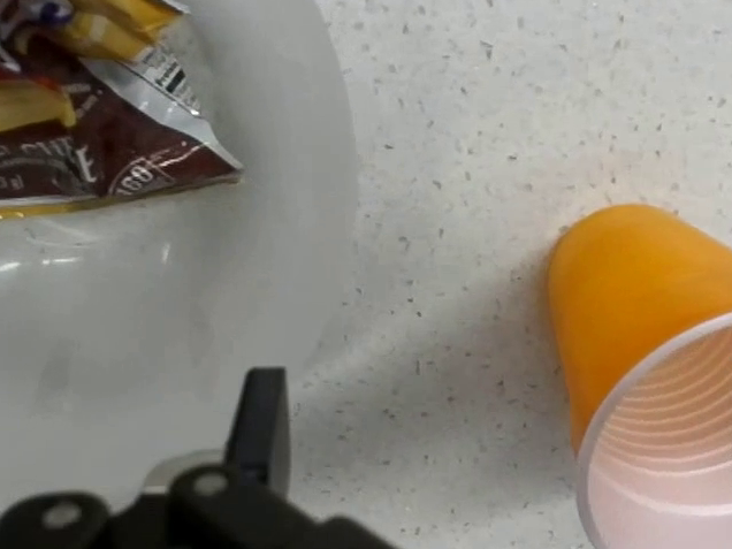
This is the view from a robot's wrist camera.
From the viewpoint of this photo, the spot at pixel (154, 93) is 262 millimeters away.
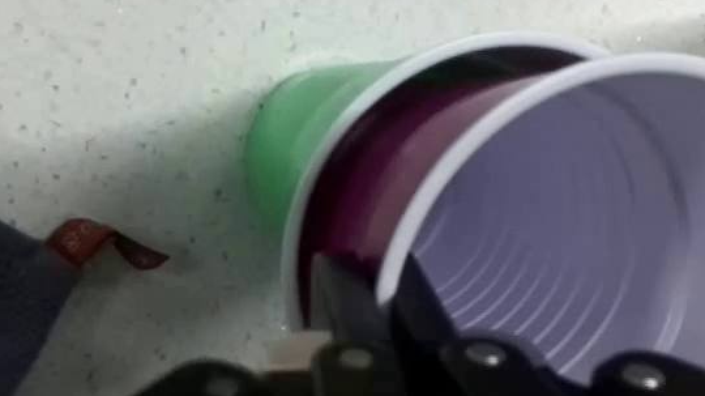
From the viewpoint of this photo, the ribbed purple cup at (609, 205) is 224 millimeters away.
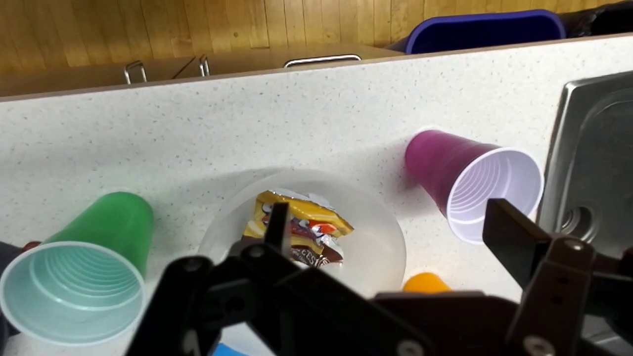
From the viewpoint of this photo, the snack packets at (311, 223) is 324 millimeters away.
